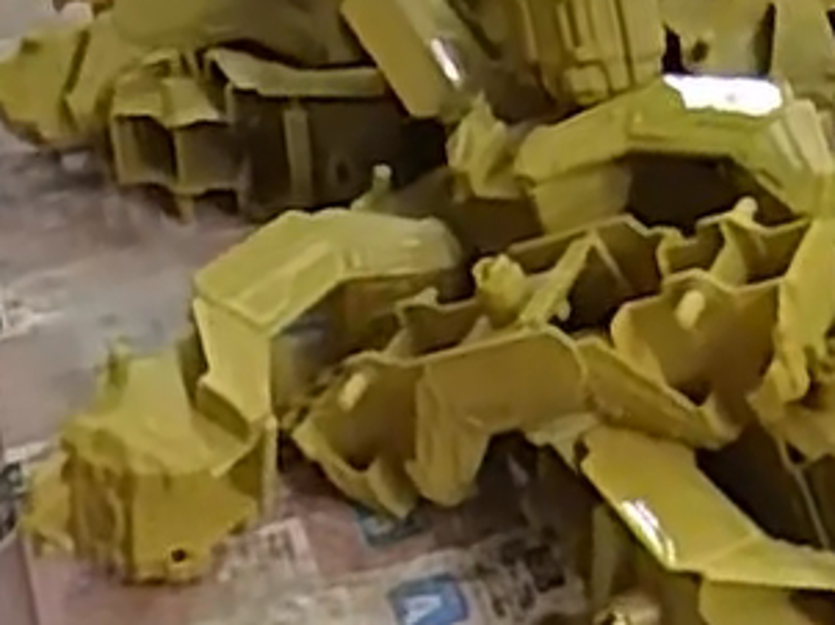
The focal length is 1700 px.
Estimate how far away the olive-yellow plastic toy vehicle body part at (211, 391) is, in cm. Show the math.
Edge pixels: (372, 203), (85, 563)
True size ≈ 13.6 cm
Apparent size = √((372 − 85)² + (563 − 203)²) = 460 px
Depth = focal length × true size ÷ apparent size = 1700 × 13.6 ÷ 460 = 50.3 cm
